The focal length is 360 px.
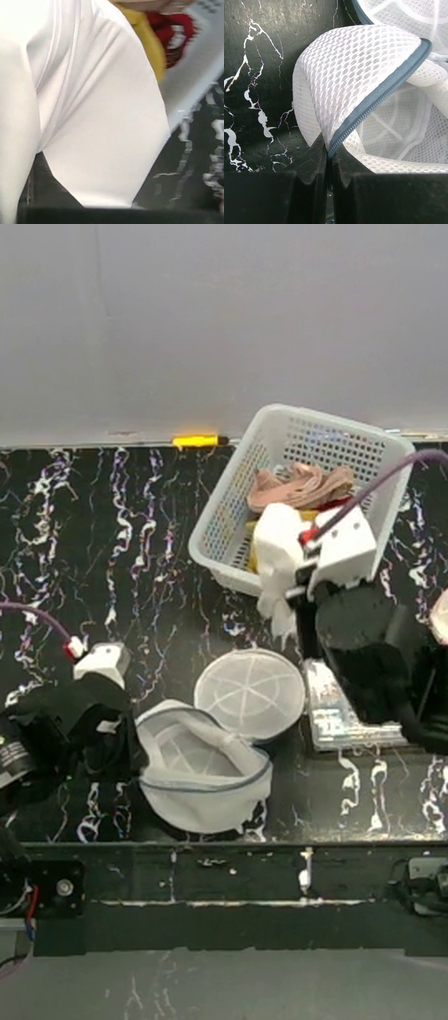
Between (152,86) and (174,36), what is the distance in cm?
32.2

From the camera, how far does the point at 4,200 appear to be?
3.34 inches

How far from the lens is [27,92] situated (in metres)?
0.103

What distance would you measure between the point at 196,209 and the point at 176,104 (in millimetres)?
147

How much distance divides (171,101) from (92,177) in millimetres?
293

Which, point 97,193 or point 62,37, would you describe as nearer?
point 62,37

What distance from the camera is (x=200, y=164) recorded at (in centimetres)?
50.6

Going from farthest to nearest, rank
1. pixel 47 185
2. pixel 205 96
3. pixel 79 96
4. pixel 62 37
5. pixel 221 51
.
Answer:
1. pixel 205 96
2. pixel 221 51
3. pixel 79 96
4. pixel 62 37
5. pixel 47 185

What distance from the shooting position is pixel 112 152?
0.541 ft

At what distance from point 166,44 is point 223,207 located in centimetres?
20.5

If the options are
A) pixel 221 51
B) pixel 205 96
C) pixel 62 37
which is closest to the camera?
pixel 62 37

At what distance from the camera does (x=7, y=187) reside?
92 mm

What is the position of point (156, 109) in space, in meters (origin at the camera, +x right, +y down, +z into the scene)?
(0.020, -0.001, 0.181)

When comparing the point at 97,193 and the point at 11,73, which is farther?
the point at 97,193

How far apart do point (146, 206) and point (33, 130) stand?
381 millimetres

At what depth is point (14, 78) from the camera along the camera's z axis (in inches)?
3.97

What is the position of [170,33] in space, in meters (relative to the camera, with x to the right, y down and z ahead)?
(0.070, -0.099, 0.479)

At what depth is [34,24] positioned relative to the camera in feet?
0.345

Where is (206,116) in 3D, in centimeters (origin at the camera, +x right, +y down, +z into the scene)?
(12.7, 0.6, 54.1)

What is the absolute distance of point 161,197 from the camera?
0.474 meters

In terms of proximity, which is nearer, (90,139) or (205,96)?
(90,139)

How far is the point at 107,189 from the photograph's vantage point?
6.48 inches
